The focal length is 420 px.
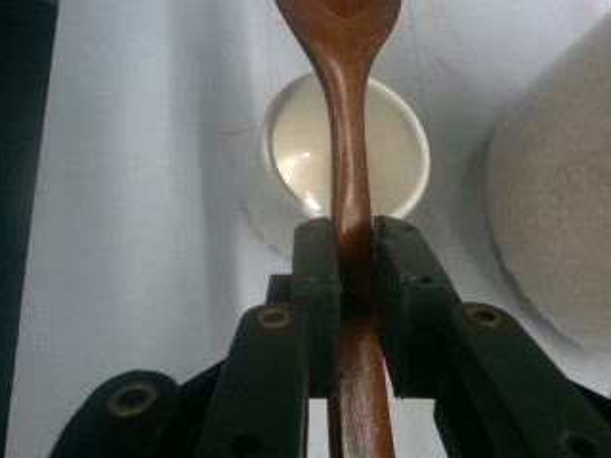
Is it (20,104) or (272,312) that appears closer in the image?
(272,312)

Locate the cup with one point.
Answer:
(294, 144)

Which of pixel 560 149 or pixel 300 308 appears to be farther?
pixel 560 149

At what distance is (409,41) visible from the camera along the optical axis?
0.848 feet

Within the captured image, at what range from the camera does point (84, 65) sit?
8.21 inches

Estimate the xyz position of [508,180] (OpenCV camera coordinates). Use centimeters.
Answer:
(9.8, -2.3, 19.6)

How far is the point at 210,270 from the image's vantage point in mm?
195

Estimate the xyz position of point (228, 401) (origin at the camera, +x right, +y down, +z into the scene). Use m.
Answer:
(-0.010, 0.022, 0.053)

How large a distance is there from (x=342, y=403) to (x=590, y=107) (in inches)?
5.67

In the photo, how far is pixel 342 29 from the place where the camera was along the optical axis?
0.321ft

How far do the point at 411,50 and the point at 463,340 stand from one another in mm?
236

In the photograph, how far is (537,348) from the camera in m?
0.060

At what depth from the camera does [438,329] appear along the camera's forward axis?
0.236 feet

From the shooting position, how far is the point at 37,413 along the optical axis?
0.168 metres

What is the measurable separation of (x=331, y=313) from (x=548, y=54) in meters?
0.297

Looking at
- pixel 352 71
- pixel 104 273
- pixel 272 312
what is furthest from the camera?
pixel 104 273

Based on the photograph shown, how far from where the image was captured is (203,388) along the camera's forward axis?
6.6 cm

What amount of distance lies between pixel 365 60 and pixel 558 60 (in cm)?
14.4
